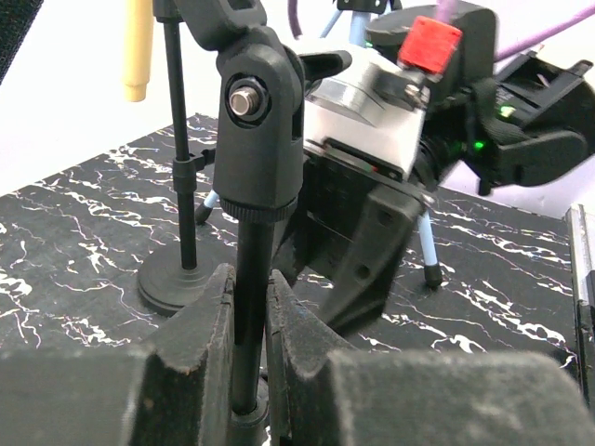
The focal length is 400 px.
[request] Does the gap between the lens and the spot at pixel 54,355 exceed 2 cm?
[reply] Yes.
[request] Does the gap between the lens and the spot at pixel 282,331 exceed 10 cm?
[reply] No.
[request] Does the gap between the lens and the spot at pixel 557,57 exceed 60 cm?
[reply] No.
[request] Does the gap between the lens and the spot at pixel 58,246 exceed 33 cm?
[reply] Yes.
